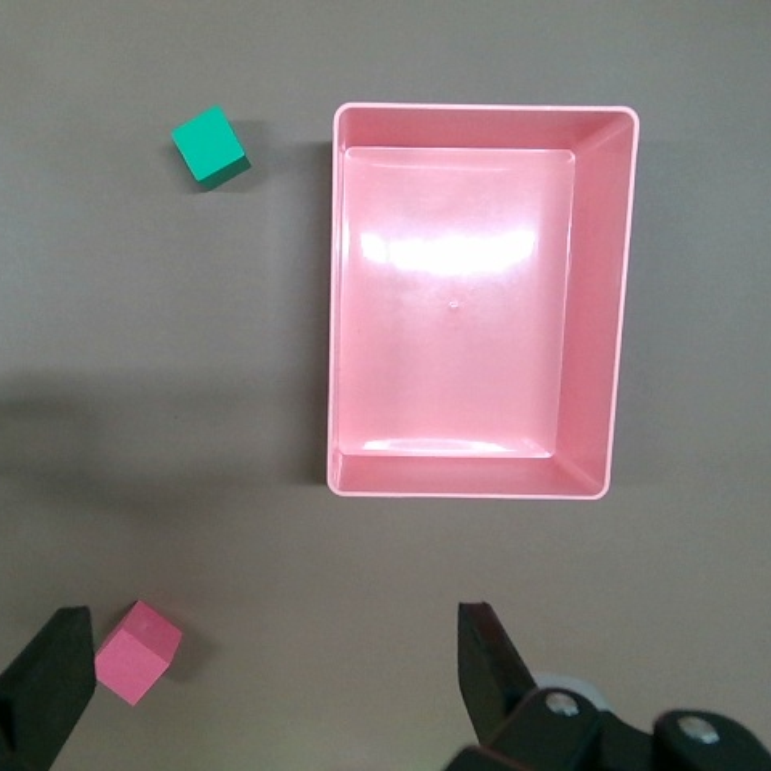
From the image, the width of the green cube at [212, 145] is estimated at 52 mm.
Between the bin and the pink cube at [138, 651], the object deeper in the scene is the pink cube.
The green cube at [212, 145] appears at a camera distance of 541 mm.
